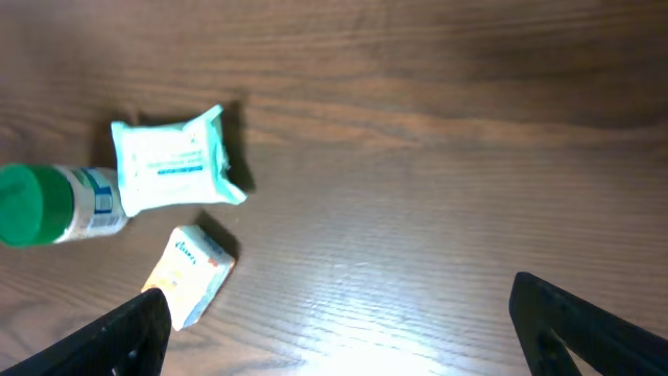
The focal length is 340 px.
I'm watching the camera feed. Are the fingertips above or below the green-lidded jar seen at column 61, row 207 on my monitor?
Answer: below
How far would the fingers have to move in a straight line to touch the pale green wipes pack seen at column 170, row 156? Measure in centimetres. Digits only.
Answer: 23.6
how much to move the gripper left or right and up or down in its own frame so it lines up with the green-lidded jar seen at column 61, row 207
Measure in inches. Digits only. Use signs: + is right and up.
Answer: -8.4, -2.1
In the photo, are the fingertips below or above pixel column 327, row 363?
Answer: above
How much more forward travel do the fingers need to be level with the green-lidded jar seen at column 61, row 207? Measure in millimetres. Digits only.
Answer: 160
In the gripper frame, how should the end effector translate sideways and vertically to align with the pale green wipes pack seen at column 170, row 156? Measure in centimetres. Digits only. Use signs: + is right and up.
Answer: -13.5, -2.2
